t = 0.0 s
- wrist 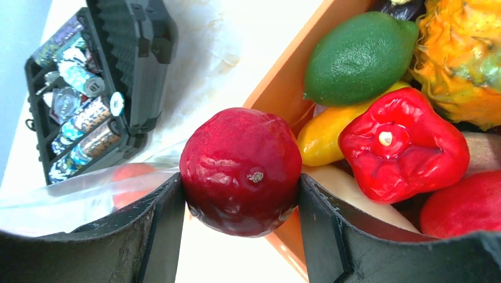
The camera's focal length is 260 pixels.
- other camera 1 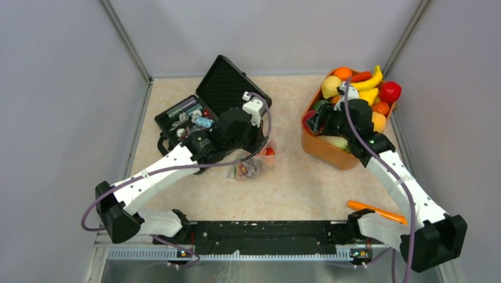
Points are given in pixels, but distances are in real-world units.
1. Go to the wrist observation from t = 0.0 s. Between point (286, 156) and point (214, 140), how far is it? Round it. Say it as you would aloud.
Four centimetres.
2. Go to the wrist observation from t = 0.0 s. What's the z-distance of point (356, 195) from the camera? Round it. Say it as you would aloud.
Twenty-one centimetres.
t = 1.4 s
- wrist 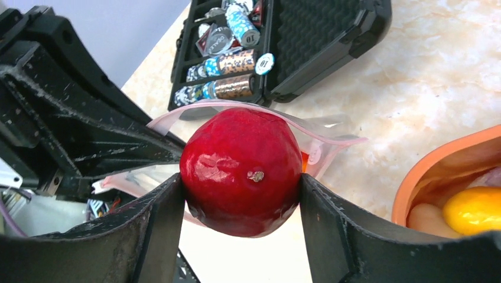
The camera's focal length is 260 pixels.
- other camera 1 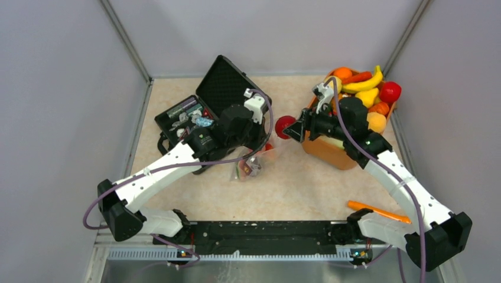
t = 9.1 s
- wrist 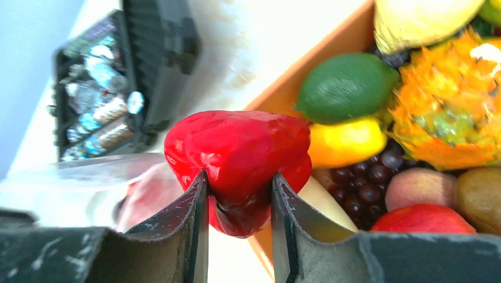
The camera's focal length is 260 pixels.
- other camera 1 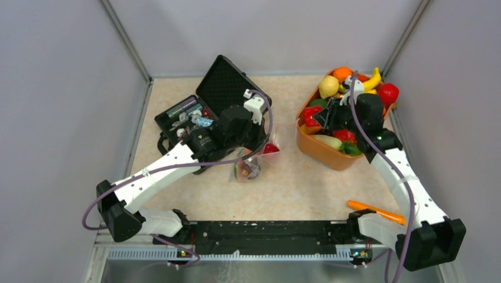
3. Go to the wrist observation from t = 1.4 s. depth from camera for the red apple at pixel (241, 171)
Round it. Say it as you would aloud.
Twelve centimetres.
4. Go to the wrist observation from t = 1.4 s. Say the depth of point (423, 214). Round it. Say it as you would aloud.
Twenty-eight centimetres.
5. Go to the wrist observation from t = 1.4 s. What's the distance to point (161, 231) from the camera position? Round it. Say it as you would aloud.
Ten centimetres.
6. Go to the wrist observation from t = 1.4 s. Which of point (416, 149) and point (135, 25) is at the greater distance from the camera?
Point (135, 25).
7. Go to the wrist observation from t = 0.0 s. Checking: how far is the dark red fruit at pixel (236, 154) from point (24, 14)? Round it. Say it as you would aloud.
Eighty-seven centimetres.
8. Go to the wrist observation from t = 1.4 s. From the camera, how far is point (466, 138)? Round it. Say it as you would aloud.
Nineteen centimetres.
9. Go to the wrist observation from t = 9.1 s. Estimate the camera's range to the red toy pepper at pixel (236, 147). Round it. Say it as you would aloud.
Thirteen centimetres.
